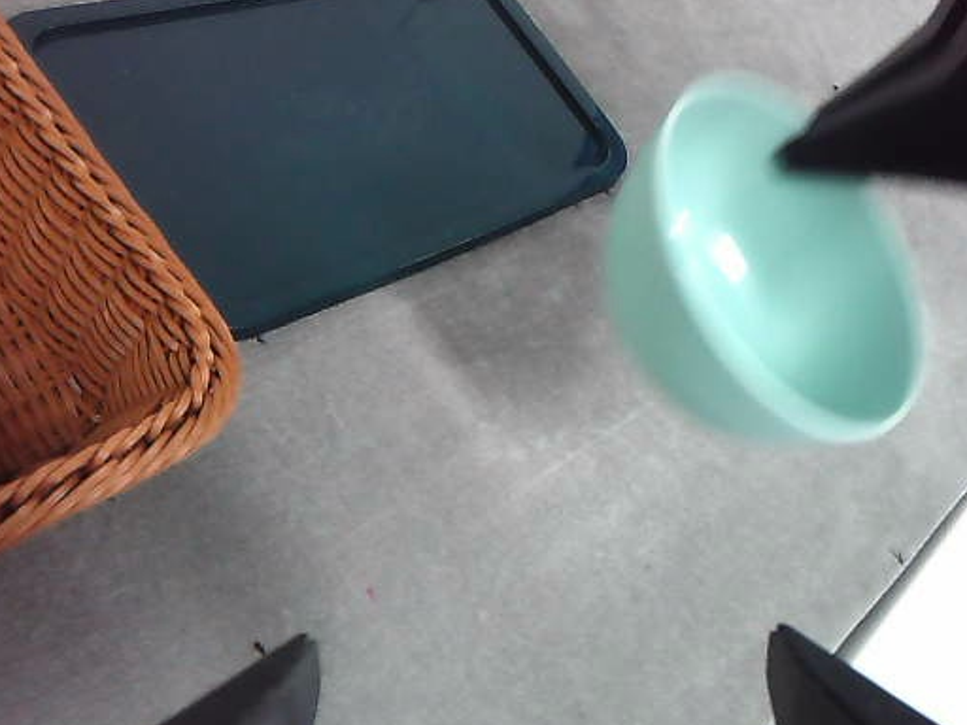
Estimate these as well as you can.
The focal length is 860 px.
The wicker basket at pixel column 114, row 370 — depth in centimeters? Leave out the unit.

28.6

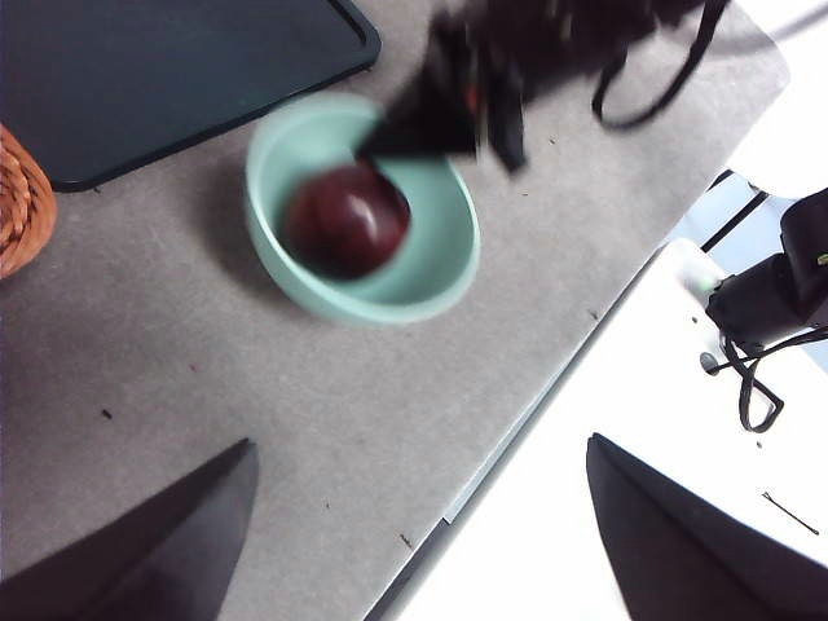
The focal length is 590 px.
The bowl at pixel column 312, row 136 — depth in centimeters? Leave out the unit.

33.1

